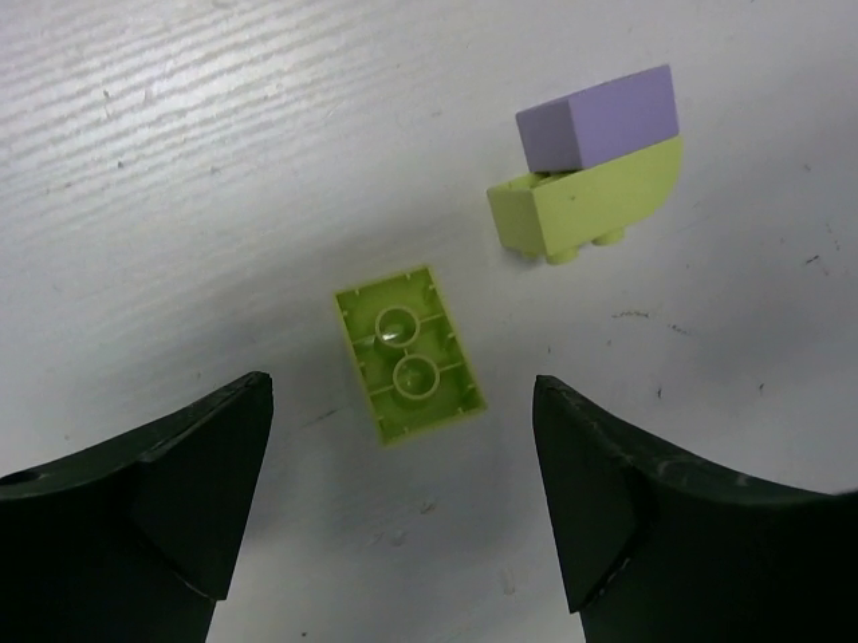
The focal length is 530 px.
gripper left or right of the pale purple brick at column 597, row 114?
left
Would a rightward motion of the gripper carry it away from the lime curved brick at column 591, row 208? Return a boolean.
False
